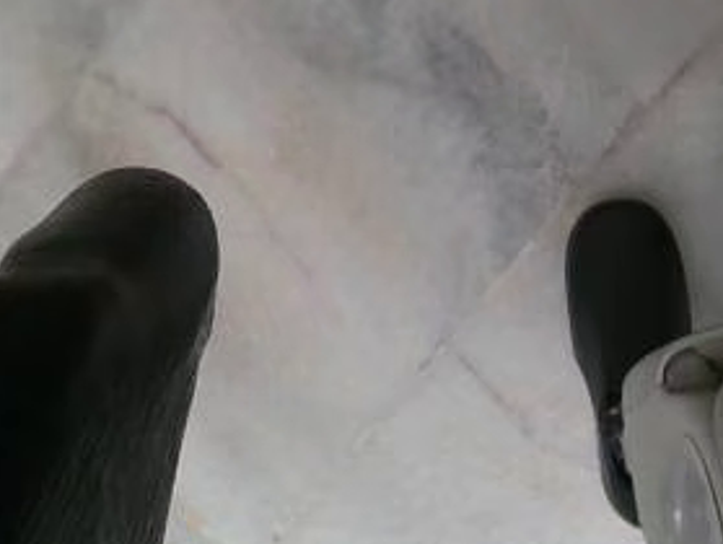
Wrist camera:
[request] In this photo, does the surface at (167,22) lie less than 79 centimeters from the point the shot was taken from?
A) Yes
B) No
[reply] A)
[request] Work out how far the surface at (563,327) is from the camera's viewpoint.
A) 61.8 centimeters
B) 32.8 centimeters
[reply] A)
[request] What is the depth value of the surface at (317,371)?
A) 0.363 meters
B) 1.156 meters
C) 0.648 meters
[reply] C)
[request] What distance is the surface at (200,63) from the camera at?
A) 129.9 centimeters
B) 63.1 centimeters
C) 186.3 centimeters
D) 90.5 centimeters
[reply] B)
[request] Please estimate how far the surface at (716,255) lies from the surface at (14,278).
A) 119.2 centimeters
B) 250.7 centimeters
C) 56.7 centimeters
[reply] C)
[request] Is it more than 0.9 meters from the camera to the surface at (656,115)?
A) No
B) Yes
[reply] A)
